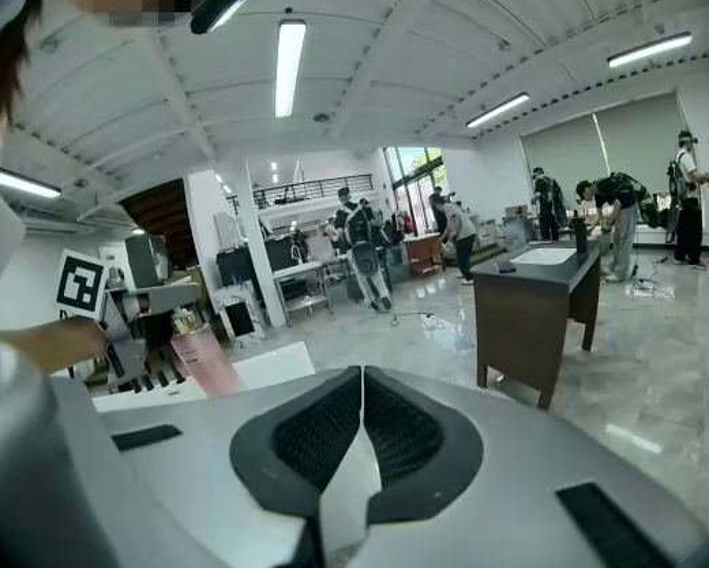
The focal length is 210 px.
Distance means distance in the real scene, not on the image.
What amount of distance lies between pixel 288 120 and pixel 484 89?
3.000 m

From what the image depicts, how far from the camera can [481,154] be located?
12.758 feet

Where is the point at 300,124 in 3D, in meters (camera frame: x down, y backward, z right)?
(-2.392, -2.561, -0.847)

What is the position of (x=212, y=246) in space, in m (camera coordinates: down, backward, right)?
(-0.637, -3.295, -2.594)

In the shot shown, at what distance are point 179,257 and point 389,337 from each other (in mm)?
4071

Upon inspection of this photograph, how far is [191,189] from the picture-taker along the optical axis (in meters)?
2.636

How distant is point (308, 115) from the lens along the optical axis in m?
2.362

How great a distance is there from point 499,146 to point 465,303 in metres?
3.982

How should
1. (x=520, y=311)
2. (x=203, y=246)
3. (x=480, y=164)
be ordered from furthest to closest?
(x=480, y=164) > (x=203, y=246) > (x=520, y=311)

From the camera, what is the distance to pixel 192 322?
0.826ft

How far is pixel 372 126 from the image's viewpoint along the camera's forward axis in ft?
9.931

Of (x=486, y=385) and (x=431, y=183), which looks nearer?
(x=486, y=385)

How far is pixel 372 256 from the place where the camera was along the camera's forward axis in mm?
2642

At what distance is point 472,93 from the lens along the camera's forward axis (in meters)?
2.120

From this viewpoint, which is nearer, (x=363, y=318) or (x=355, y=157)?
(x=363, y=318)

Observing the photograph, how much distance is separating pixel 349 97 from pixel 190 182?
108.93 inches

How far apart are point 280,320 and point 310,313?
0.499 meters

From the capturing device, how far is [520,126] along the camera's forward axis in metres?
2.813

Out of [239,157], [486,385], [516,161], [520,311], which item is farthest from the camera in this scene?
[516,161]

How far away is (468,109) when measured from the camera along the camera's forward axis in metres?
2.497

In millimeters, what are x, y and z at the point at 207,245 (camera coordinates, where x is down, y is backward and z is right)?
(-627, -3108, -2539)

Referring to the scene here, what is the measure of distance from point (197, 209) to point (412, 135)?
4227 mm
